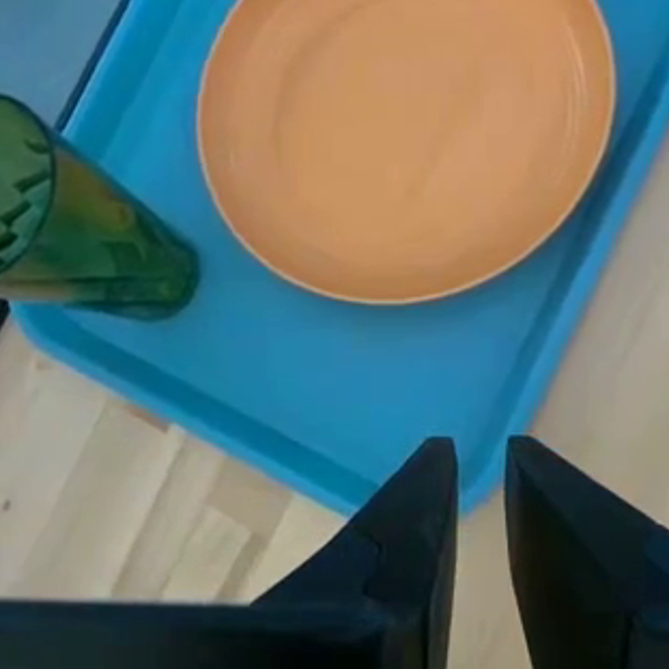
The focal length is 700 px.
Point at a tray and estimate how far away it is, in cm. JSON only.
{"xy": [310, 379], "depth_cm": 42.5}
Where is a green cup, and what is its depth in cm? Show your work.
Location: (9, 224)
Edges: (27, 299), (55, 132)
Size in the image = √((55 - 27)² + (299 - 132)²) = 169 px
Physical size ≈ 7.8 cm
Depth = focal length × physical size / size in the image = 700 × 7.8 / 169 = 32.3 cm
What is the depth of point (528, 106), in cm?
41.3
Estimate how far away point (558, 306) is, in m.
0.388
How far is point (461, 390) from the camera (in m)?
0.408
